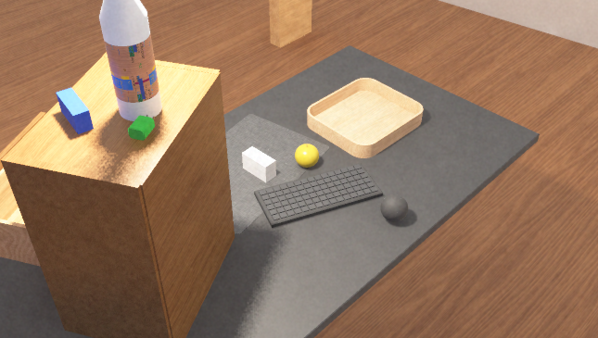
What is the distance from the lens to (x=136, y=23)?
3.432 feet

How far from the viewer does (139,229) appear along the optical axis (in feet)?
3.578

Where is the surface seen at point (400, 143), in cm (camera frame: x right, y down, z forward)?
(28.3, -7.3, 185.5)

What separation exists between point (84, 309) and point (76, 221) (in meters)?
0.261

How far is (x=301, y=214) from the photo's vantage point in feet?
5.307

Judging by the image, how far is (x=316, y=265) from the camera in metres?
1.513

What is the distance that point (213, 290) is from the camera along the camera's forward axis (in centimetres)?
145.8

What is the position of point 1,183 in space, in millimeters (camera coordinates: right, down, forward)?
(-607, 30, 1346)

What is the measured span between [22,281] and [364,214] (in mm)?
809

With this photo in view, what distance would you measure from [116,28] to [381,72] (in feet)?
4.032

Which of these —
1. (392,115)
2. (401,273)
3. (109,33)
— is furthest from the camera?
(401,273)

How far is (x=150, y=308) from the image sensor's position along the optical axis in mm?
1234

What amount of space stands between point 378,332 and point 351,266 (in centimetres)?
94.0

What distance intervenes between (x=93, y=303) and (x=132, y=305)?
0.091m

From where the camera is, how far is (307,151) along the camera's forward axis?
1736mm

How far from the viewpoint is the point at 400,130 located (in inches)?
72.80

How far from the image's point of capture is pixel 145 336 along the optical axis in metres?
1.303

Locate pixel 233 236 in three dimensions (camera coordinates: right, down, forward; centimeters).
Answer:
(-15.5, 16.0, 156.4)

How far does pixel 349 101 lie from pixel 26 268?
3.340 ft

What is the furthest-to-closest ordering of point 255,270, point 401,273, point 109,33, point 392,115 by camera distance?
point 401,273 → point 392,115 → point 255,270 → point 109,33

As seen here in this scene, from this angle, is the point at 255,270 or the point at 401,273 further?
the point at 401,273
